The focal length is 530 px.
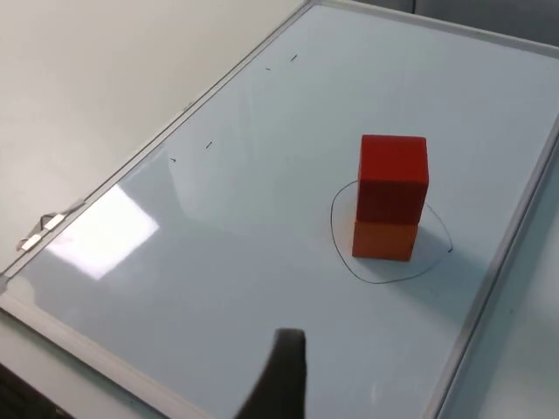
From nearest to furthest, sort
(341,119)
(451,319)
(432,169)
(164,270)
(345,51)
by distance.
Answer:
(451,319), (164,270), (432,169), (341,119), (345,51)

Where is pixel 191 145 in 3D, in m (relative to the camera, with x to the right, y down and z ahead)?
(-0.096, -0.089, 0.591)

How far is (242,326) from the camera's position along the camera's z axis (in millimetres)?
435

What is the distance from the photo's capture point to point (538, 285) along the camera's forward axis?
44.3 cm

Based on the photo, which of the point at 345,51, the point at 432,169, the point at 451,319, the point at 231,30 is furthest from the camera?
the point at 231,30

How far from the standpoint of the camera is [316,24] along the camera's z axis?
744 millimetres

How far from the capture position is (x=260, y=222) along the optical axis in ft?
1.66

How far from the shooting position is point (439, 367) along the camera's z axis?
1.311ft

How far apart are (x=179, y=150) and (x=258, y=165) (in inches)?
3.69

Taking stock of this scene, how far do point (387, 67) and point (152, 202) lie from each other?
1.106 ft

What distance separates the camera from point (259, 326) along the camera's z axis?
433 mm

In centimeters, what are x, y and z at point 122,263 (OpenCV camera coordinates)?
(-14.2, 3.5, 48.8)

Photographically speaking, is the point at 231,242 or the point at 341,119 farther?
the point at 341,119

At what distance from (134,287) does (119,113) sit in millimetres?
269

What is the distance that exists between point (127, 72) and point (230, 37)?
15.0 cm

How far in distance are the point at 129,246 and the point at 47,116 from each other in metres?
0.26

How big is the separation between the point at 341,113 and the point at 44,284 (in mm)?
358

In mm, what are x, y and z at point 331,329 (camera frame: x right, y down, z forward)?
(42, 84, 427)

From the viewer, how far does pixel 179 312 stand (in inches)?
17.62

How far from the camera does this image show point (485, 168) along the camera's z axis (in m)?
0.53

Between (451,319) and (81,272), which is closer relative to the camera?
(451,319)

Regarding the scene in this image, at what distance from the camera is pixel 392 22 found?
28.80 inches

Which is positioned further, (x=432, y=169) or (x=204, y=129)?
(x=204, y=129)
